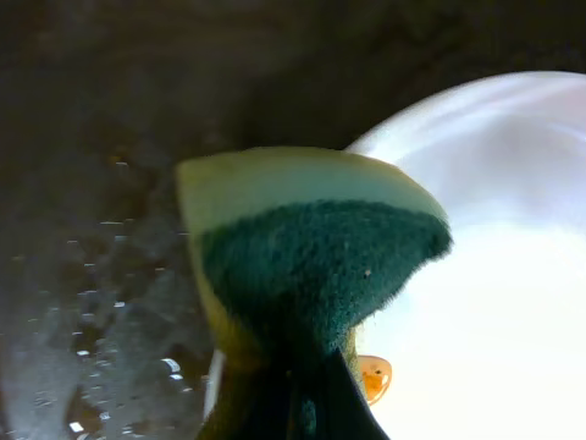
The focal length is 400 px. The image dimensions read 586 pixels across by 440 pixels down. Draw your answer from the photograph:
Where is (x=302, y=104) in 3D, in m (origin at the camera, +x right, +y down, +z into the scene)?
(0.003, -0.033, 0.112)

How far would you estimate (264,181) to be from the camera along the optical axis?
0.091 m

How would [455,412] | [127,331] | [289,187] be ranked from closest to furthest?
[289,187] → [127,331] → [455,412]

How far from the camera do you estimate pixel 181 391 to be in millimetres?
120

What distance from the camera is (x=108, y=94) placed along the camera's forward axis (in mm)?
103

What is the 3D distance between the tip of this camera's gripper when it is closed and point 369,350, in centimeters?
3.6

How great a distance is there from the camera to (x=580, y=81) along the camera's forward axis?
0.121 metres

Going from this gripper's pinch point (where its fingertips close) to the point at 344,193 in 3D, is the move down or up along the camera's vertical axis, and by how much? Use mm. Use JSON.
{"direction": "up", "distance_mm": 40}

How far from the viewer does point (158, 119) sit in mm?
106

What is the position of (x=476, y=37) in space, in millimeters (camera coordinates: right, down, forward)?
(56, -56, 118)

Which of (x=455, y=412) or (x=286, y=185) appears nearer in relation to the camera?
(x=286, y=185)

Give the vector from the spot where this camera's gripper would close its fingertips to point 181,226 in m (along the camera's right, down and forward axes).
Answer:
(-0.035, -0.032, 0.017)

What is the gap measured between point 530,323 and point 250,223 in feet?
0.361

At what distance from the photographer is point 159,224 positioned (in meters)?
0.111

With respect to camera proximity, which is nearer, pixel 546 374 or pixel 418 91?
pixel 418 91

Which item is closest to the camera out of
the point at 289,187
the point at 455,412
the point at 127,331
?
the point at 289,187

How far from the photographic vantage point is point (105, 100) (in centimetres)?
10.3

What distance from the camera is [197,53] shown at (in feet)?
0.346

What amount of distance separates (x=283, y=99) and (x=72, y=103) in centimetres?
5.4

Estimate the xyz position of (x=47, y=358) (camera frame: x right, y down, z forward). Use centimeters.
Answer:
(-6.8, 3.8, 11.2)

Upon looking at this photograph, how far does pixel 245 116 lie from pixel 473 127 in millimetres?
68

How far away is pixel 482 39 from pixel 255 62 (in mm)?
71

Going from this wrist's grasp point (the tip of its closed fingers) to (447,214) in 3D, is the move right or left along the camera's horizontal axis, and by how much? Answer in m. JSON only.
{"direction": "right", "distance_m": 0.044}

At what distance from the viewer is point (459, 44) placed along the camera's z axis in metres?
0.118

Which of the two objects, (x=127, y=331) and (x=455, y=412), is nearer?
(x=127, y=331)

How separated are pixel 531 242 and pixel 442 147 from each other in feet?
0.159

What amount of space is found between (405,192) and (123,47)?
0.082 m
